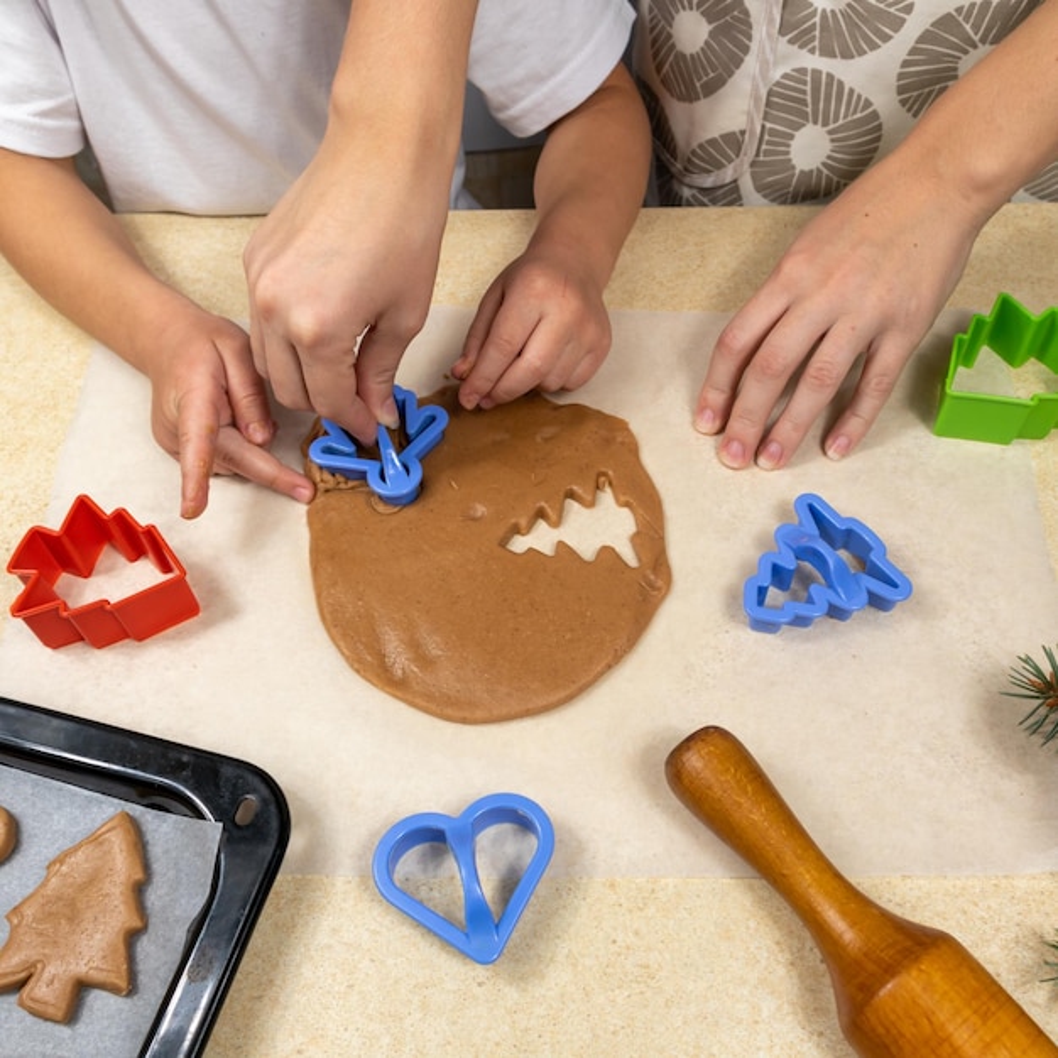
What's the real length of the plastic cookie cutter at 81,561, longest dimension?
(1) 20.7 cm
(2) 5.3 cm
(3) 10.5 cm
3

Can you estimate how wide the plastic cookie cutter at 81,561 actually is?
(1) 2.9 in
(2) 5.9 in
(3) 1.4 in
1

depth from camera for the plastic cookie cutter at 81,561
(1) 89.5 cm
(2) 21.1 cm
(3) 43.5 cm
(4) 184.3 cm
1

